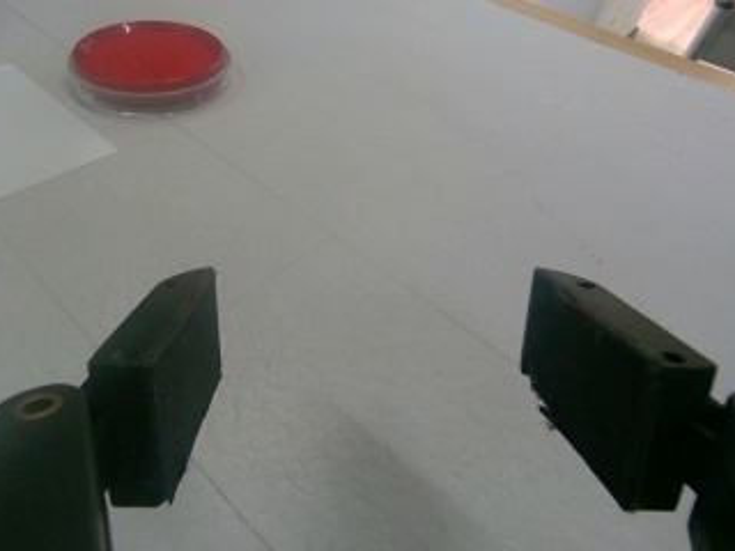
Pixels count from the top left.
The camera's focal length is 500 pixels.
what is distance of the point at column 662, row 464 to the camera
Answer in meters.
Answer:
0.072 meters.
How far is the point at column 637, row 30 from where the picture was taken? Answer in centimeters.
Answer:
214.4 centimeters.
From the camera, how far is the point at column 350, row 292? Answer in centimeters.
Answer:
17.7 centimeters.
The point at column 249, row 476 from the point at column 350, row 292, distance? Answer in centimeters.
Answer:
7.1 centimeters.
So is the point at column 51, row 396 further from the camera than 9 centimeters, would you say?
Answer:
No.
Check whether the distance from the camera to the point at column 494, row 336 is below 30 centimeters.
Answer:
Yes.
